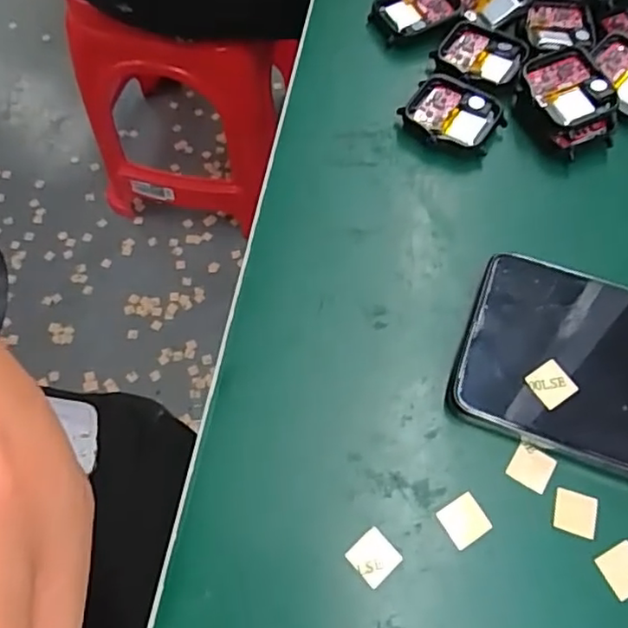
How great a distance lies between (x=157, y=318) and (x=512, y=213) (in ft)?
2.790

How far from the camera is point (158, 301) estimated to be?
106.7 cm

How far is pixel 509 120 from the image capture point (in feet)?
1.022

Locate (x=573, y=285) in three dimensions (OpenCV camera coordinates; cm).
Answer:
(11.1, -1.2, 25.9)

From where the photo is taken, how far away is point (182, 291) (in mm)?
1073

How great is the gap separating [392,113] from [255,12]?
48.4 centimetres

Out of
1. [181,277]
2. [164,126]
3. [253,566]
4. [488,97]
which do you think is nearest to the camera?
[253,566]

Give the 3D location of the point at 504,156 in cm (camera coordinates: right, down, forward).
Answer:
(9.7, -8.0, 30.8)

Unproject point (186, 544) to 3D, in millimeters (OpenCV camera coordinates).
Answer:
(-47, 85, 230)

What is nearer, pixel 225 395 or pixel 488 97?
pixel 225 395

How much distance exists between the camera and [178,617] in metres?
0.220

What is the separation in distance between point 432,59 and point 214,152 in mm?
931

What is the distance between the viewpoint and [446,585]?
0.732ft

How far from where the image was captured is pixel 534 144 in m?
0.306

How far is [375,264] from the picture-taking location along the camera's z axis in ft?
0.916

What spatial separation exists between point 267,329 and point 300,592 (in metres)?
0.103

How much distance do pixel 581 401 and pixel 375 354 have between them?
8.3cm

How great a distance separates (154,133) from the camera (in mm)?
1232

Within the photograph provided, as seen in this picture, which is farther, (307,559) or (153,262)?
(153,262)

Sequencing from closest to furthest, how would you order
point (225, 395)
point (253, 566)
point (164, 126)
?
point (253, 566)
point (225, 395)
point (164, 126)

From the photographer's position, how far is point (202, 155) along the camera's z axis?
119.1cm

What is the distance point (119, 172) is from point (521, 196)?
0.846 metres

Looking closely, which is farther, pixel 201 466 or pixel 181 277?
pixel 181 277
